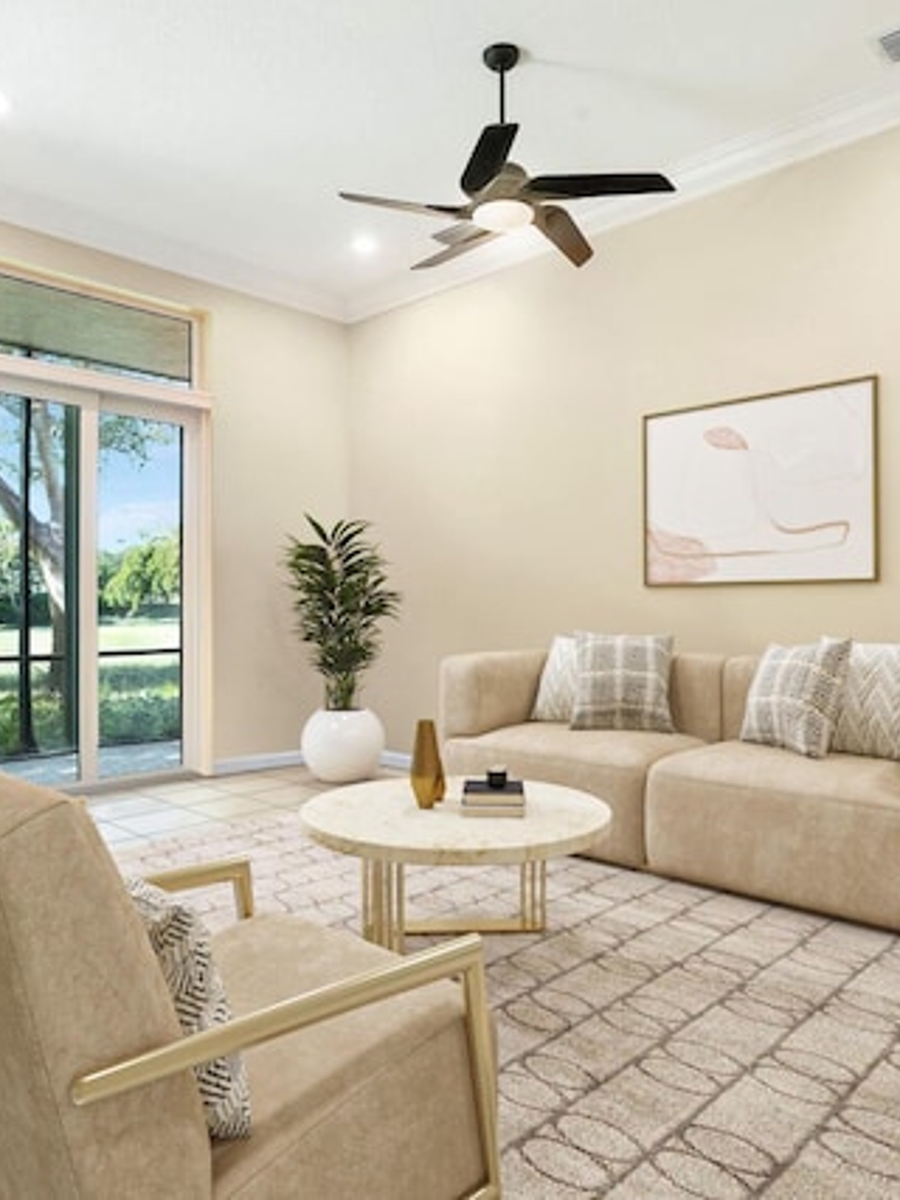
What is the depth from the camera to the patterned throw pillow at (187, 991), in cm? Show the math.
Opposite edges: (147, 879), (235, 1140)
True span across the line of sight ≈ 36.3 cm
Apparent span = √((235 - 147)² + (1140 - 879)²) = 275 px
Focal length ≈ 880 px
Depth = focal length · true span / apparent span = 880 · 36.3 / 275 = 116.2 cm
